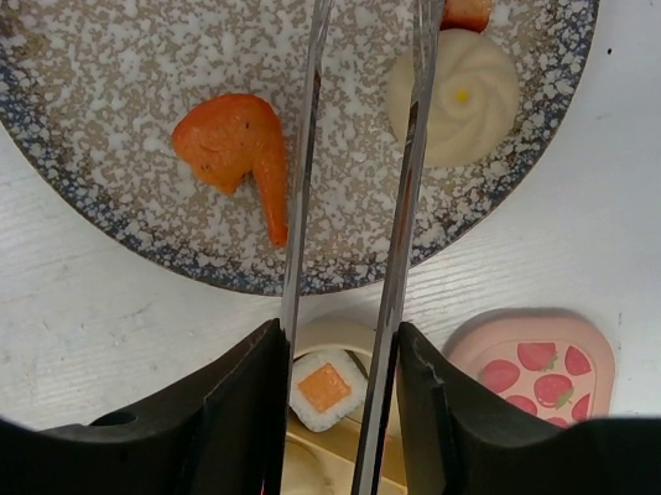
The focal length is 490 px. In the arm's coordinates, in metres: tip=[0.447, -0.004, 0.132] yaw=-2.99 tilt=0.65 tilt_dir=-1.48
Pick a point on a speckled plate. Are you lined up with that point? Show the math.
Speckled plate: at (93, 63)
Where the gripper would land if lowered vertically: (338, 267)
Error right in the image ≈ -0.112 m
Error up in the image ≈ 0.094 m
Image right, in the arm's axes = (cos(yaw), sin(yaw)) = (cos(-2.99), sin(-2.99)) = (-0.989, -0.151)
Image up, in the arm's axes = (-sin(yaw), cos(yaw)) = (0.151, -0.989)
Move = error right × image right + error up × image up = -0.112 × (-0.989, -0.151) + 0.094 × (0.151, -0.989) = (0.125, -0.076) m
Target = tip + move = (0.447, -0.004) + (0.125, -0.076) = (0.572, -0.080) m
Length of the move = √(0.125² + (-0.076)²) = 0.146 m
Lined up (within 0.02 m)? 0.146 ≥ 0.02, so no
